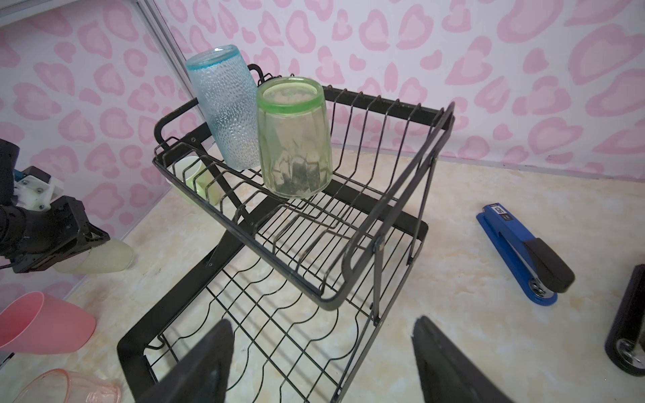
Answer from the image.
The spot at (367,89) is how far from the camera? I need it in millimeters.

Its depth is about 507 mm.

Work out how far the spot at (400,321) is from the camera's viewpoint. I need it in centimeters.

Approximately 33.8 cm.

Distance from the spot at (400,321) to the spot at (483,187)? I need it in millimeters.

304 mm

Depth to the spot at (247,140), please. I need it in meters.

It's about 0.269 m away.

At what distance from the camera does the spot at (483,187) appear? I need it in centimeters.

Roughly 45.0 cm from the viewpoint.

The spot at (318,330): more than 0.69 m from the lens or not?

no

